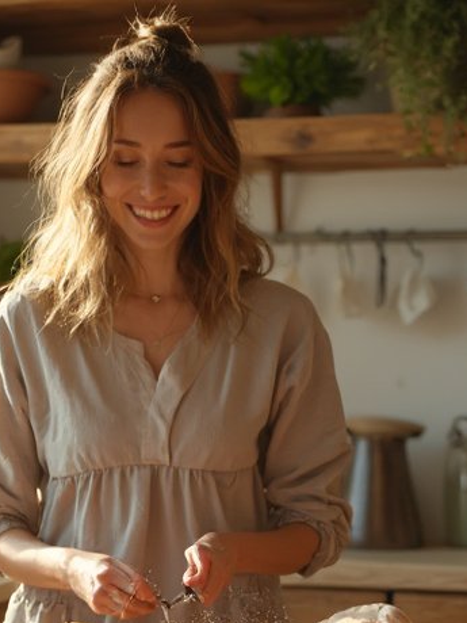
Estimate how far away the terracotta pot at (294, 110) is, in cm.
348.8
